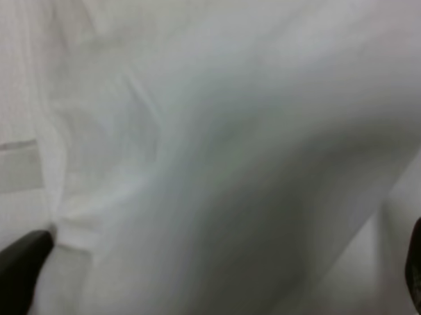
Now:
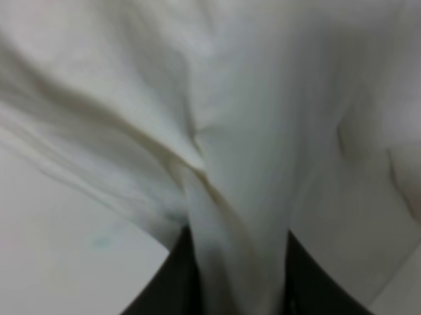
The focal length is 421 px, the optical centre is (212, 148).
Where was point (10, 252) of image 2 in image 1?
out of view
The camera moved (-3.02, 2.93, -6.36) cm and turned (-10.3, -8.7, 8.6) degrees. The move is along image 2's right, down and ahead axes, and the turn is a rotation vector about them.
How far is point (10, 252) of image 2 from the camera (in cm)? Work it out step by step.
Same point in image 1: out of view, so can't triangulate
Depth by eye ~ 18.3 cm
